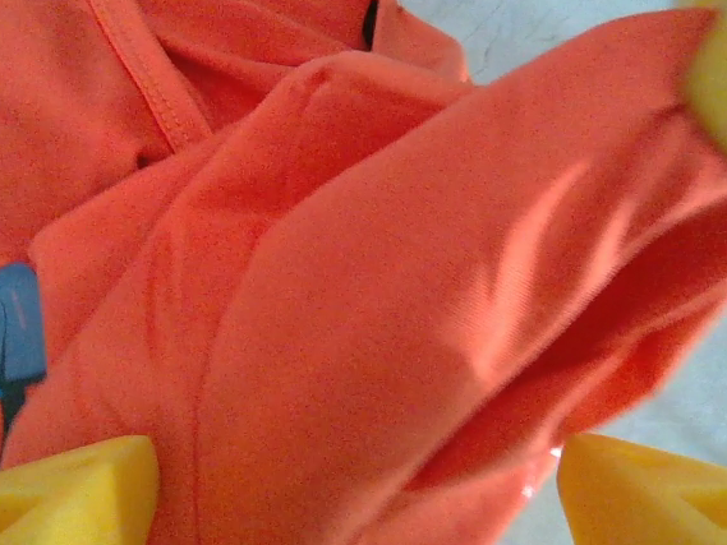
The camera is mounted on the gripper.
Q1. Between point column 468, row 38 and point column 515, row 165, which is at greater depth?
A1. point column 468, row 38

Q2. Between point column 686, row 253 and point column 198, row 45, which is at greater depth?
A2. point column 198, row 45

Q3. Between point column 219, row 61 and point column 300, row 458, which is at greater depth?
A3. point column 219, row 61

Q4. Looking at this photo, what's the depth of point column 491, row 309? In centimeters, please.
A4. 7.5 cm

